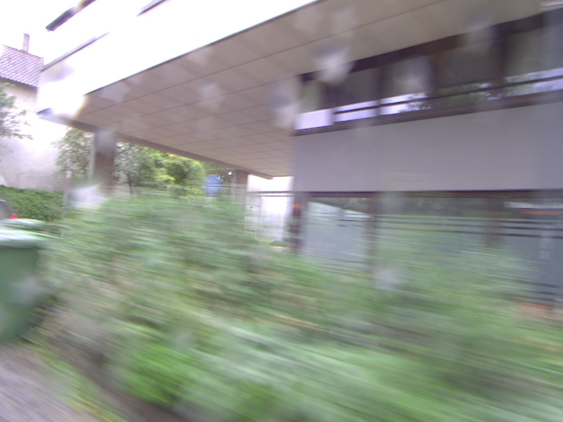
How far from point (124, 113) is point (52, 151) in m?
13.3

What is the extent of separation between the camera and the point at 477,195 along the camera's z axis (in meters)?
7.78

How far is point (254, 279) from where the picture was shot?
403cm

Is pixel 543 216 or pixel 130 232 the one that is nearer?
pixel 130 232

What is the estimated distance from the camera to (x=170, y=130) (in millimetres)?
18207

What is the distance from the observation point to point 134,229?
426cm

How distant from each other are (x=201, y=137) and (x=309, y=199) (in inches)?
389

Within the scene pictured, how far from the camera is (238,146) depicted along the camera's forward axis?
20104mm

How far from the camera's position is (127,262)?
3736 millimetres

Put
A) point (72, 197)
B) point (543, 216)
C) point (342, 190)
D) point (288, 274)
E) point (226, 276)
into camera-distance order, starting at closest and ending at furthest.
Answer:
point (288, 274), point (226, 276), point (543, 216), point (342, 190), point (72, 197)

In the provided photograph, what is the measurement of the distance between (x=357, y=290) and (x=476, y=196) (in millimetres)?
5792

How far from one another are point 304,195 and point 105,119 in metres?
11.3

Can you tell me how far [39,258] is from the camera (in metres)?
3.93

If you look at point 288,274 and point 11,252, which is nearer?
point 288,274

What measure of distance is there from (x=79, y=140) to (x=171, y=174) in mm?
6589

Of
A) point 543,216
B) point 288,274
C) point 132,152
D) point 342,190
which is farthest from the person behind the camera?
point 132,152

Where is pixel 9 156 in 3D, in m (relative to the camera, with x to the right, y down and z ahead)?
(-16.54, -3.19, 24.60)

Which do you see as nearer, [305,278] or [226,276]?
[305,278]

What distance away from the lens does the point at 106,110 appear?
16067 mm

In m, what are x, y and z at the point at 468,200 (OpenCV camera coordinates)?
(4.13, -0.21, 9.01)

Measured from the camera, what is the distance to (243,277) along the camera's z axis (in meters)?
3.93

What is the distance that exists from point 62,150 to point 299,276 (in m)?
28.2

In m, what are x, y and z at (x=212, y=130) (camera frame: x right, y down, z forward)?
(-2.97, -3.32, 17.57)
